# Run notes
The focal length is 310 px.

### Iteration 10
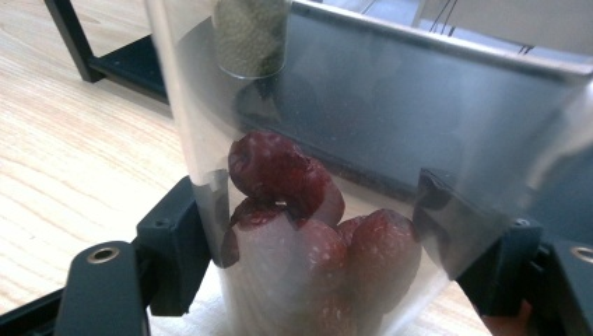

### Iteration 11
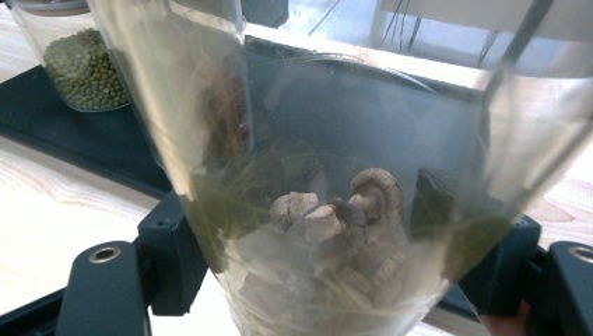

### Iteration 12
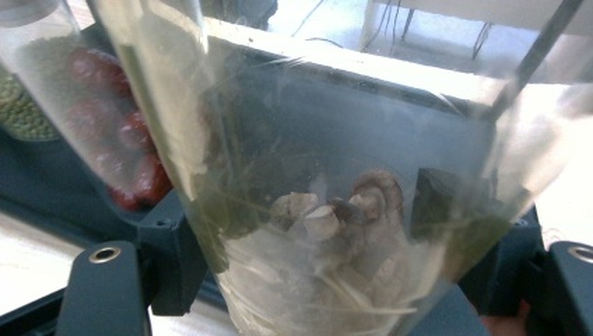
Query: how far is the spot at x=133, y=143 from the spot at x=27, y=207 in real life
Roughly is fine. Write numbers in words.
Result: eight centimetres
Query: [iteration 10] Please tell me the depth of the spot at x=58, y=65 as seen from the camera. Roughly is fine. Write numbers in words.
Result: twenty-three centimetres
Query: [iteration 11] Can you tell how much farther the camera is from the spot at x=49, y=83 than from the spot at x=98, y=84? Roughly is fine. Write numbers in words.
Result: four centimetres
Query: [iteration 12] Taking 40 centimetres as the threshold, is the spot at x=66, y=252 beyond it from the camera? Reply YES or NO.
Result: NO
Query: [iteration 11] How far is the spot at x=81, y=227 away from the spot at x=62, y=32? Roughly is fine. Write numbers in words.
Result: twelve centimetres
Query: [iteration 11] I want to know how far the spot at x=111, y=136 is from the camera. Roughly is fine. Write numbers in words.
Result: twenty-one centimetres
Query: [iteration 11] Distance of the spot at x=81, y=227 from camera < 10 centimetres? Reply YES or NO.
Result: NO
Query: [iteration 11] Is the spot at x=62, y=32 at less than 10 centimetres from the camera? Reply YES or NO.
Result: NO
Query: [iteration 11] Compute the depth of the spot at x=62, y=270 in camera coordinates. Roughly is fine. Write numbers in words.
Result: fifteen centimetres
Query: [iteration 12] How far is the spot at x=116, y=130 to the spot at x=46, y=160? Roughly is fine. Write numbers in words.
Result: eight centimetres
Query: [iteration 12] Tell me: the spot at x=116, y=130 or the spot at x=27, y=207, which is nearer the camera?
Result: the spot at x=116, y=130
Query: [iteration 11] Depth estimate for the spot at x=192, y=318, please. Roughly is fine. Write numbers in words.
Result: fourteen centimetres
